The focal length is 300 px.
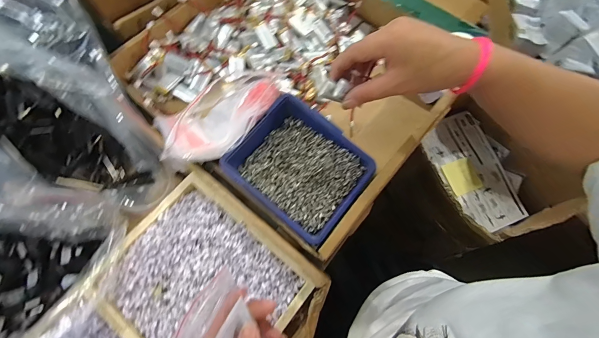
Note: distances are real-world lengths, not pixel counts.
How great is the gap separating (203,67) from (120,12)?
13.5 centimetres

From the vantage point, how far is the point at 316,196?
0.342 metres

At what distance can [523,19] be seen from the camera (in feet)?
2.021

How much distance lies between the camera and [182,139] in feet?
1.054

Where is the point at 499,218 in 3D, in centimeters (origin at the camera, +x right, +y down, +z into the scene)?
(45.5, 11.3, 67.8)

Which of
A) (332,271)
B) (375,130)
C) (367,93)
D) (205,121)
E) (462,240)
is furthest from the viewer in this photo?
(462,240)

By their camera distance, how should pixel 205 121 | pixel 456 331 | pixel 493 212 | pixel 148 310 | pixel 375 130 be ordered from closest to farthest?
pixel 456 331, pixel 148 310, pixel 205 121, pixel 375 130, pixel 493 212

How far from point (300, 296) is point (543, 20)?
0.724 metres

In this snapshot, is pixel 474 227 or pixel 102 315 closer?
pixel 102 315

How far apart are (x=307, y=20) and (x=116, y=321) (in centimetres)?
44.7

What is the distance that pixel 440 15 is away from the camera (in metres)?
0.504

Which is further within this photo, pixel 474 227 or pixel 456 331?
pixel 474 227

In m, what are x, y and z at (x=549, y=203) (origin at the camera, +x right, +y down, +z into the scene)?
(0.547, 0.076, 0.652)

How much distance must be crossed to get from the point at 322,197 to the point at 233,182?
10.1 centimetres

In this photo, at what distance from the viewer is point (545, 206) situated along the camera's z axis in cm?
66.1

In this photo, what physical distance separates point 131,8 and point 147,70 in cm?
9.9

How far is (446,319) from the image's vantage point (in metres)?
0.255

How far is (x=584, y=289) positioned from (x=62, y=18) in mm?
545

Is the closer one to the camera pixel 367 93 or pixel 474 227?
pixel 367 93

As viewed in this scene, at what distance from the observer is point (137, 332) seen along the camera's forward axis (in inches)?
12.05

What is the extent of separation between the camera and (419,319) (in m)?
0.277

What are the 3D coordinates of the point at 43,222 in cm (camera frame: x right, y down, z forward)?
(-25.2, 5.2, 29.5)

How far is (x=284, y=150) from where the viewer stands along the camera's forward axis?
1.195 feet
